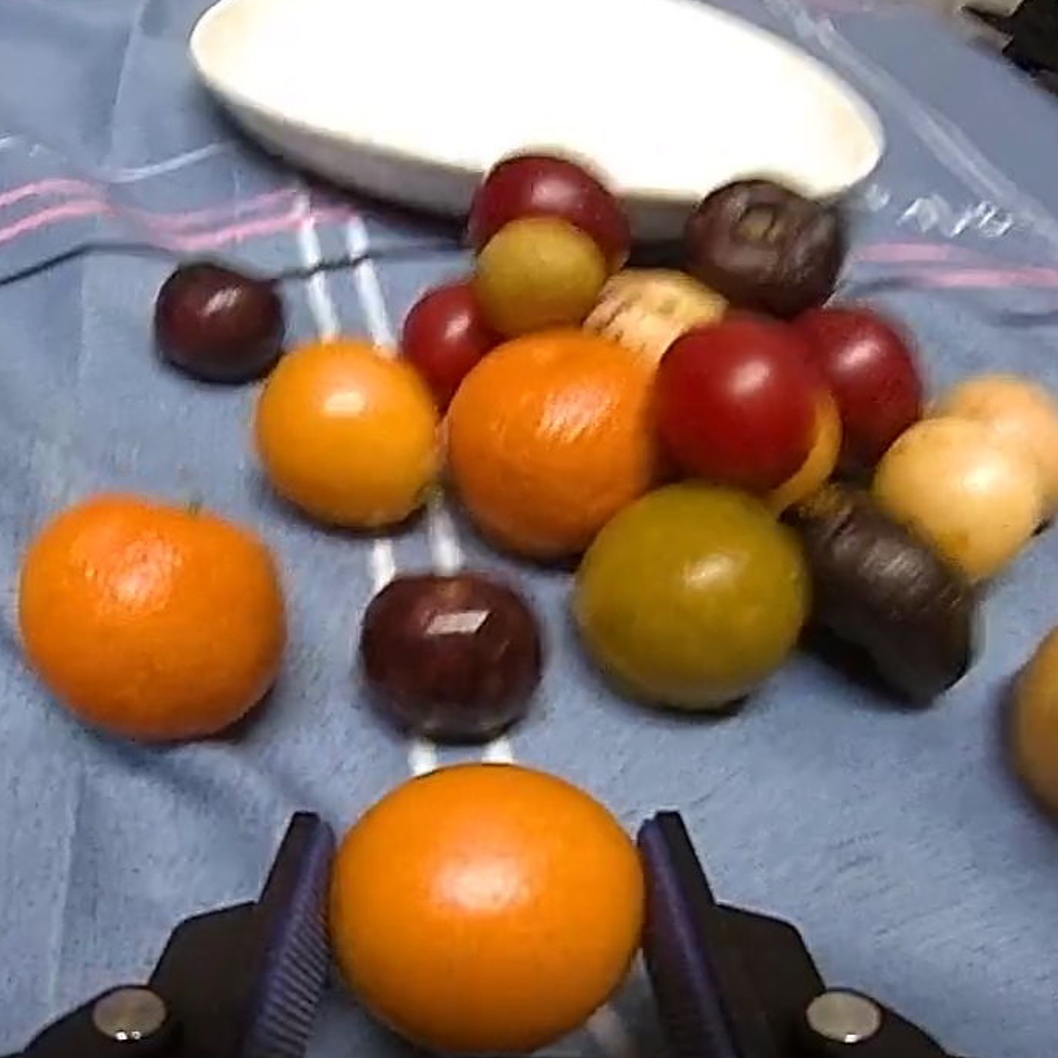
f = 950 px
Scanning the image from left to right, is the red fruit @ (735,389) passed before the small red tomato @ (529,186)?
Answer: no
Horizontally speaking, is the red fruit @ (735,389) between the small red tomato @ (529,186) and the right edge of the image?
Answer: yes
